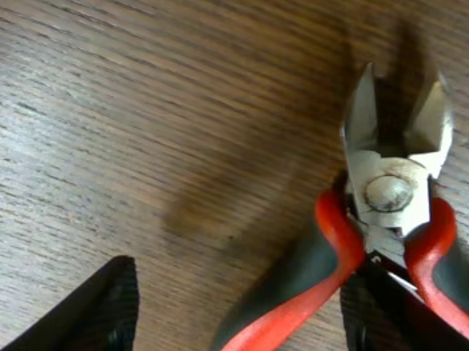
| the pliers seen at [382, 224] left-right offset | 26 millimetres right |
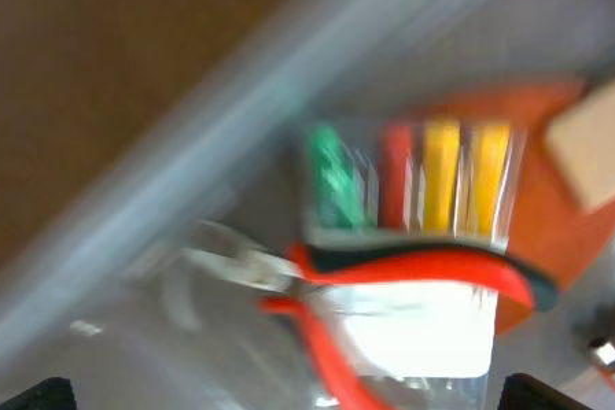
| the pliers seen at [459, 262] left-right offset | 56 millimetres right |
